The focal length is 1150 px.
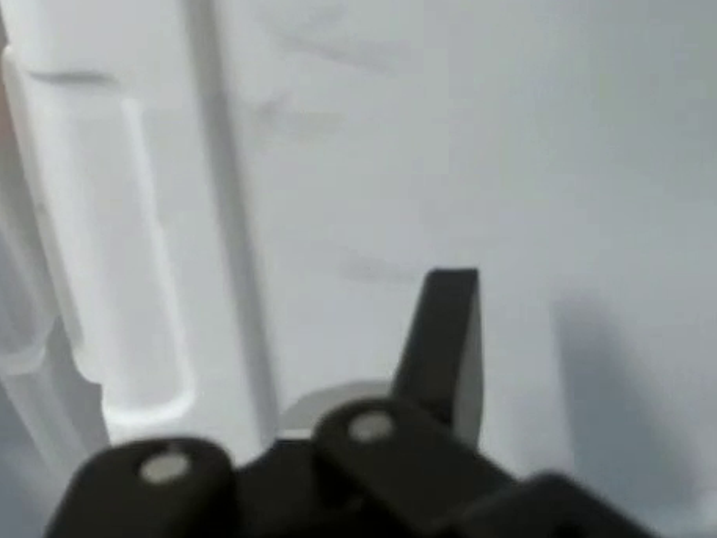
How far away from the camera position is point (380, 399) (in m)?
0.122

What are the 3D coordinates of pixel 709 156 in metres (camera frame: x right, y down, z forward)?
(0.057, -0.018, 0.182)

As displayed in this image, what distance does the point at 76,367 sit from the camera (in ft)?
0.668

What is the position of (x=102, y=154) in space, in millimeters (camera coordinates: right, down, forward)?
(-36, -17, 174)

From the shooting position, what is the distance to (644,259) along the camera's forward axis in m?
0.195

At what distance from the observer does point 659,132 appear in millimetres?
179

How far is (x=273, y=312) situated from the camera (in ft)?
0.635

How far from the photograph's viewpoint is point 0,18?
18.1 centimetres

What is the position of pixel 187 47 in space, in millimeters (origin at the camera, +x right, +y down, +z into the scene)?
(-23, -31, 165)

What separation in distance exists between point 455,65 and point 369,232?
0.032 meters

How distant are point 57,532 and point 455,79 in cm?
9.1

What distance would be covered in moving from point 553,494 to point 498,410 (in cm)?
11.4

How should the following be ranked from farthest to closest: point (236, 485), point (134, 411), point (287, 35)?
1. point (134, 411)
2. point (287, 35)
3. point (236, 485)

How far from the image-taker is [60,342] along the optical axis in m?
0.199

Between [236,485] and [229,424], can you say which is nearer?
[236,485]

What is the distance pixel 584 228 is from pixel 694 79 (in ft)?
0.105

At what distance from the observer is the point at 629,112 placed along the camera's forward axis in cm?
17.6

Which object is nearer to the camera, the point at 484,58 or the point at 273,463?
the point at 273,463

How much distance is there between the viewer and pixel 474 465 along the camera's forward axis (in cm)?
11.1

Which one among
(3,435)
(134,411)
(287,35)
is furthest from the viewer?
(3,435)

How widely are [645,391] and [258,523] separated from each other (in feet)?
0.377

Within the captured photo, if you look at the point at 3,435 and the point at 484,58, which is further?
the point at 3,435

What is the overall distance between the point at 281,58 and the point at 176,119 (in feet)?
0.057
